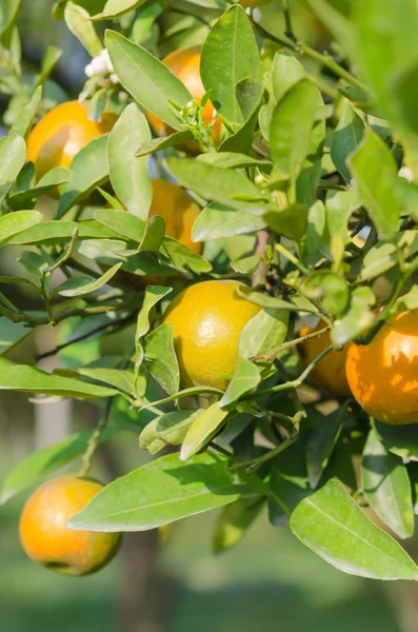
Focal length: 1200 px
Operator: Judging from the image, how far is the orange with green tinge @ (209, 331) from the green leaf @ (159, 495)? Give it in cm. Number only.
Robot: 10.1
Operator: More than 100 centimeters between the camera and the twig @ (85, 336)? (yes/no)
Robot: No
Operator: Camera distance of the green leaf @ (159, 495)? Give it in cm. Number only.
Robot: 66.0
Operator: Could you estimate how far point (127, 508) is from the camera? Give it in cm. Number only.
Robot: 65.1
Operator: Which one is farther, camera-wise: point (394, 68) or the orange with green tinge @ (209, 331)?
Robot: orange with green tinge @ (209, 331)
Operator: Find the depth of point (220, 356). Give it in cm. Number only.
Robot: 62.1
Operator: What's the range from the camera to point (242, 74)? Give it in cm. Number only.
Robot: 61.7
